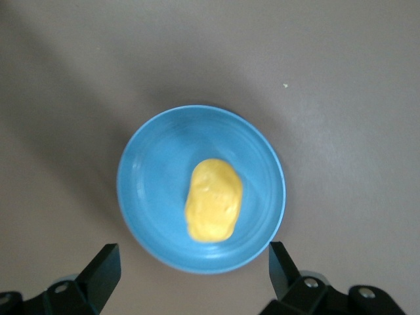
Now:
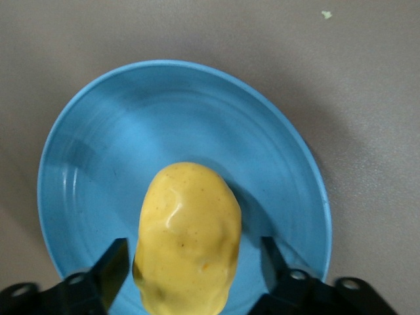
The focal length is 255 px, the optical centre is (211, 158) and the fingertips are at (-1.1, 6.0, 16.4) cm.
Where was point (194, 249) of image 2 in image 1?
[221, 200]
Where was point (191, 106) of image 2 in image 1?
[212, 128]
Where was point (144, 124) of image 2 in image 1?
[183, 137]
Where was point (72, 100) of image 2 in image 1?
[143, 125]
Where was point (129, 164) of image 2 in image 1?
[172, 160]
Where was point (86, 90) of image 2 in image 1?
[153, 119]
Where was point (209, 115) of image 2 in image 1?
[222, 133]
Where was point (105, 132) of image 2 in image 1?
[160, 141]
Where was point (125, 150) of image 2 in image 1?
[171, 152]
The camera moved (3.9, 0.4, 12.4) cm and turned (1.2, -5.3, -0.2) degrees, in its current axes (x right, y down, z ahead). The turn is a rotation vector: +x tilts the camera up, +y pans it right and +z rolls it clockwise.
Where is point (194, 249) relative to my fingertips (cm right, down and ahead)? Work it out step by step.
Same point in image 1: (221, 200)
Lens distortion: small
Corrected for the turn = (221, 200) rotated by (-1.2, 5.3, 0.2) degrees = (245, 206)
Shift in x = 245 − 194 = 51 px
Pixels from centre = 245 − 211 = 34 px
Depth = (focal length × move right − pixels from centre × move ahead) / shift = (255 × 3.9 − 34 × 12.4) / 51 = (994.5 − 421.6) / 51 = 572.9 / 51 = 11.2 cm
Right of the camera = (x − centre x) × depth / focal length = (194 − 211) × 11.2 / 255 = -0.7 cm
Down from the camera = (y − centre y) × depth / focal length = (249 − 158) × 11.2 / 255 = 4.0 cm
From the fingertips = (right, down, depth) − fingertips = (-0.7, 4.0, 11.2) − (-1.1, 6.0, 16.4) = (0.4, -2.0, -5.2) cm
Between the fingers? no
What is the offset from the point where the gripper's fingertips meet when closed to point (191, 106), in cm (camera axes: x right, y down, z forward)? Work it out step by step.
Same point in image 1: (212, 128)
Lens distortion: small
Corrected for the turn = (212, 128) rotated by (-1.2, 5.3, 0.2) degrees = (236, 133)
Shift in x = 236 − 191 = 45 px
Pixels from centre = 236 − 211 = 25 px
Depth = (focal length × move right − pixels from centre × move ahead) / shift = (255 × 3.9 − 25 × 12.4) / 45 = (994.5 − 310) / 45 = 684.5 / 45 = 15.2 cm
Right of the camera = (x − centre x) × depth / focal length = (191 − 211) × 15.2 / 255 = -1.2 cm
Down from the camera = (y − centre y) × depth / focal length = (106 − 158) × 15.2 / 255 = -3.1 cm
From the fingertips = (right, down, depth) − fingertips = (-1.2, -3.1, 15.2) − (-1.1, 6.0, 16.4) = (-0.1, -9.1, -1.2) cm
Between the fingers? no
